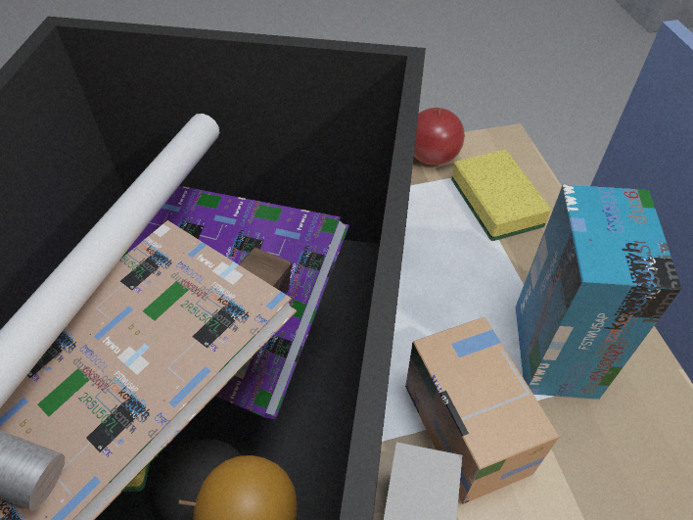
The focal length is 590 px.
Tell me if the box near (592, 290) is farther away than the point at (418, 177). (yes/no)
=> No.
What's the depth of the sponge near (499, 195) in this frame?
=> That's 0.615m.
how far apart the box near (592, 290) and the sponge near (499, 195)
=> The distance is about 0.247m.
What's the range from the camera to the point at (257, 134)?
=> Its depth is about 0.518m.
